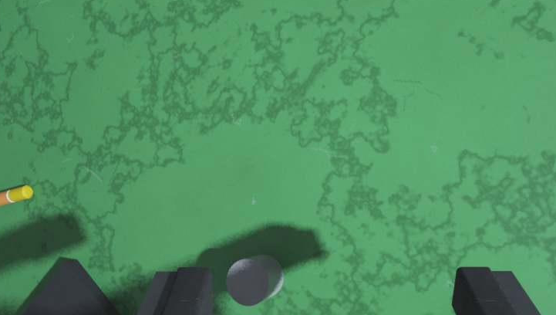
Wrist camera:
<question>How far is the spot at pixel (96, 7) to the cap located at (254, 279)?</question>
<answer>approximately 16.9 cm</answer>
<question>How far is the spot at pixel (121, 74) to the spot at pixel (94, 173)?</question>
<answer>approximately 5.3 cm</answer>
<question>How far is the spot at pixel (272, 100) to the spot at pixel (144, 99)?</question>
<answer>approximately 6.9 cm</answer>
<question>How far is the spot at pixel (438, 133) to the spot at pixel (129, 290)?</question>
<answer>approximately 16.4 cm</answer>
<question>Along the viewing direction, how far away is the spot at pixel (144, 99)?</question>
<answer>approximately 25.2 cm</answer>
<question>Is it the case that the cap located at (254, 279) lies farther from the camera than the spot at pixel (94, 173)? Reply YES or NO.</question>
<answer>NO</answer>
